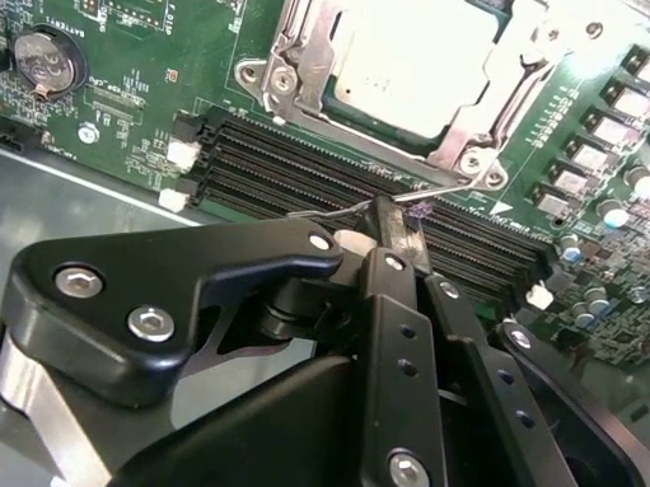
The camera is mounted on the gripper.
<question>Along the viewing direction, how far away is the cpu cover located at column 298, row 41? Answer in m.</question>
<answer>Roughly 0.158 m from the viewpoint.</answer>
<question>Along the viewing direction, how far away is the surface at column 515, row 371? Answer in m.</question>
<answer>Roughly 0.095 m from the viewpoint.</answer>
<question>Along the viewing direction, how far away is the surface at column 510, row 55? Answer in m.</question>
<answer>Roughly 0.150 m from the viewpoint.</answer>
<question>Along the viewing direction, how far away is the surface at column 622, row 368? Answer in m.</question>
<answer>Roughly 0.230 m from the viewpoint.</answer>
<question>Along the viewing direction, how far away is the surface at column 405, row 355? Answer in m.</question>
<answer>Roughly 0.084 m from the viewpoint.</answer>
<question>Along the viewing direction, how far away is the surface at column 167, row 132? Answer in m.</question>
<answer>Roughly 0.192 m from the viewpoint.</answer>
